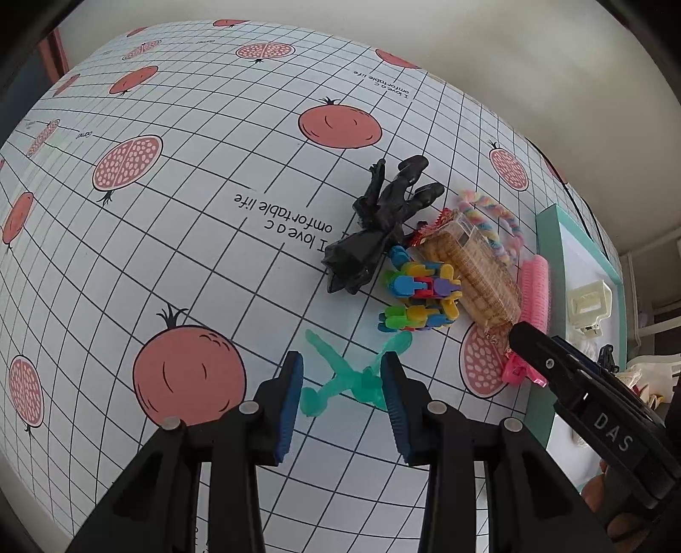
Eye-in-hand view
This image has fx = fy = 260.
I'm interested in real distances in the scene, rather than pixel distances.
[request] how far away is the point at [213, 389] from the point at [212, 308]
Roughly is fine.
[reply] 2 inches
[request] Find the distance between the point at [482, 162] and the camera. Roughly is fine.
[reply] 9 inches
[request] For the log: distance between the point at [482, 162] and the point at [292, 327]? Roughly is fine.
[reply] 10 inches
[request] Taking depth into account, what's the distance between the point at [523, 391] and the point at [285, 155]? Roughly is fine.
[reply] 10 inches
